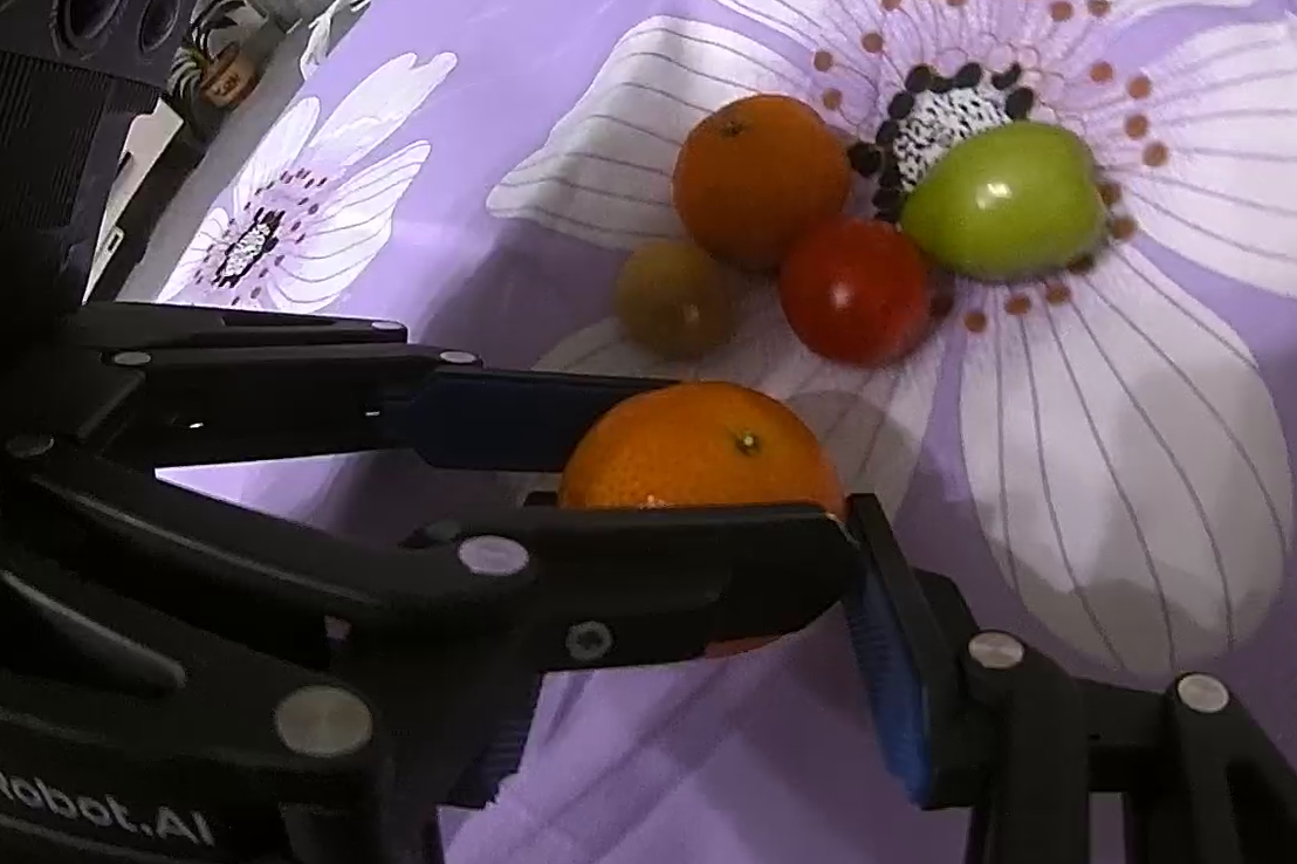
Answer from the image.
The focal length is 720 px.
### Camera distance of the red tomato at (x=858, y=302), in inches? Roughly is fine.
6

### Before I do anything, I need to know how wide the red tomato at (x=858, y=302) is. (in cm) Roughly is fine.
3

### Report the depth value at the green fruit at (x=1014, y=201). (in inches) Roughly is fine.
5

